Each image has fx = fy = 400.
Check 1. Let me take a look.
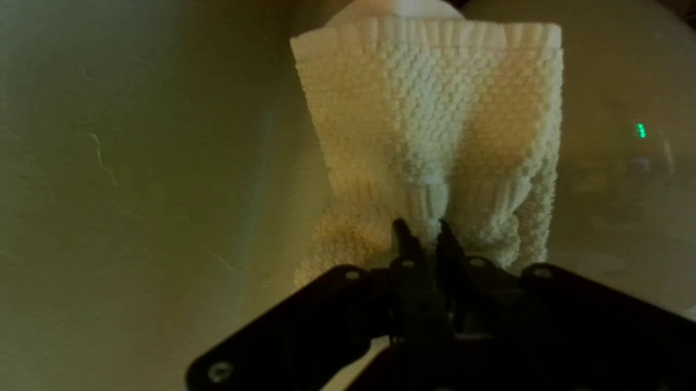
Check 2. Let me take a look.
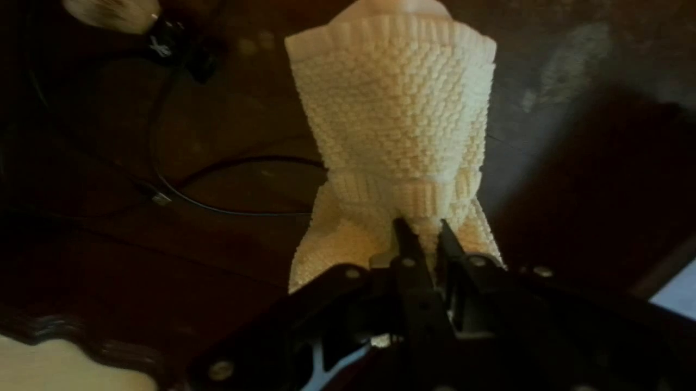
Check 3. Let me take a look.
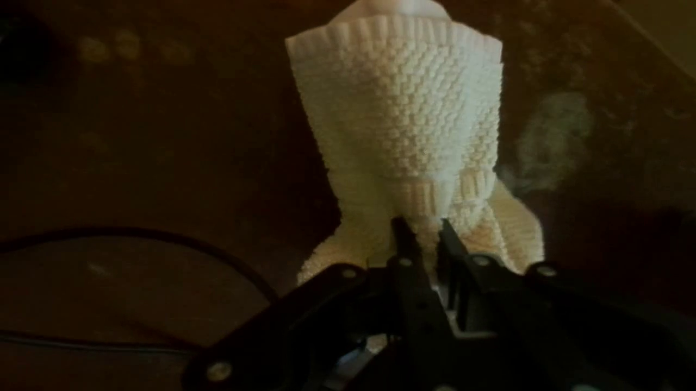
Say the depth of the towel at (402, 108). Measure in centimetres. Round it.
The distance between the lens and the towel at (402, 108) is 15 cm.
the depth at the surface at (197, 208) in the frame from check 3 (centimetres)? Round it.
The depth of the surface at (197, 208) in the frame from check 3 is 23 cm.
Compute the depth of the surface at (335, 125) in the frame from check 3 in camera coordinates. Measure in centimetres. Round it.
From where the picture was taken, the surface at (335, 125) in the frame from check 3 is about 16 cm away.
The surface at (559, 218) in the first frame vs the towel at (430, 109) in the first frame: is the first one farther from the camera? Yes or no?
yes
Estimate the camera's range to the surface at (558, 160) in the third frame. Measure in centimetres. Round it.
The surface at (558, 160) in the third frame appears at a camera distance of 28 cm.
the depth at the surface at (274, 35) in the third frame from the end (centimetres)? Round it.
From where the picture was taken, the surface at (274, 35) in the third frame from the end is about 53 cm away.
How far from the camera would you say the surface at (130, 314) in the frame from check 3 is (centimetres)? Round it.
By my estimate, the surface at (130, 314) in the frame from check 3 is 23 cm from the camera.
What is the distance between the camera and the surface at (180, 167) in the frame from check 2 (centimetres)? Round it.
From where the picture was taken, the surface at (180, 167) in the frame from check 2 is about 38 cm away.
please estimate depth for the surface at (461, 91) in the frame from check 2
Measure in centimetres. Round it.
The surface at (461, 91) in the frame from check 2 appears at a camera distance of 15 cm.
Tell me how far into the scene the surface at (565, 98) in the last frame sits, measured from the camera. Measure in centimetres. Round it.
In camera coordinates, the surface at (565, 98) in the last frame has a depth of 28 cm.
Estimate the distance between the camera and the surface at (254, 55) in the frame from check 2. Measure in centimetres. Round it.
From where the picture was taken, the surface at (254, 55) in the frame from check 2 is about 33 cm away.
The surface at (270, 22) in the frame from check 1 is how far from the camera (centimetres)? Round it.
Looking through the camera, the surface at (270, 22) in the frame from check 1 is about 52 cm away.
